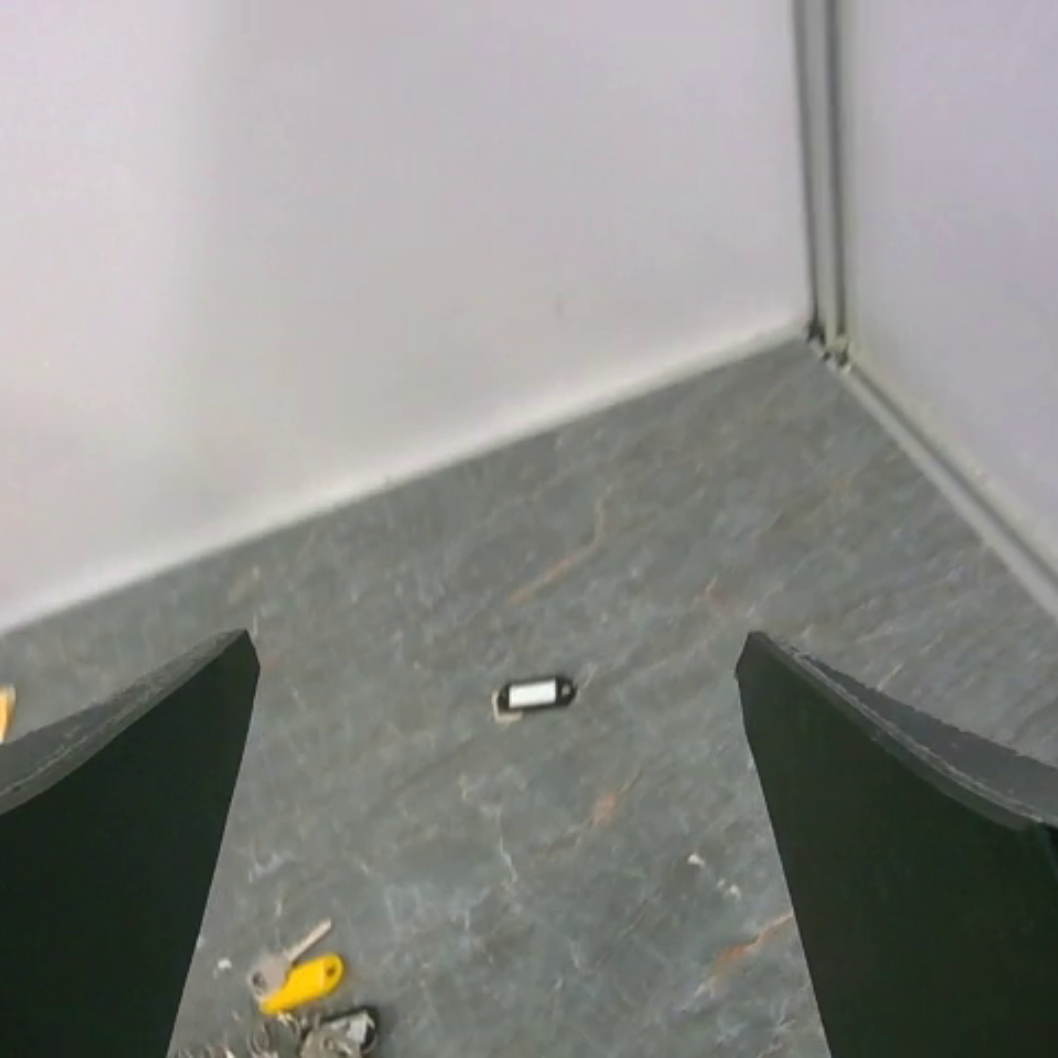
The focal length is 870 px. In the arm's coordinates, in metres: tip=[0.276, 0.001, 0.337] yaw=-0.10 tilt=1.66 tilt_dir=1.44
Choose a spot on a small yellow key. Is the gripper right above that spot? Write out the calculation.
Small yellow key: pixel (311, 979)
Going straight down, the gripper lands: below the image
Gap right in the image ≈ -0.206 m
Gap up in the image ≈ 0.066 m
Image right, in the arm's axes = (cos(yaw), sin(yaw)) = (cos(-0.10), sin(-0.10)) = (0.995, -0.100)
Image up, in the arm's axes = (-sin(yaw), cos(yaw)) = (0.100, 0.995)
Move = gap right × image right + gap up × image up = -0.206 × (0.995, -0.100) + 0.066 × (0.100, 0.995) = (-0.198, 0.086) m
New position = tip + move = (0.276, 0.001) + (-0.198, 0.086) = (0.078, 0.087) m
Length of the move = √((-0.198)² + 0.086²) = 0.216 m
Lined up (within 0.02 m)? 0.216 ≥ 0.02, so no
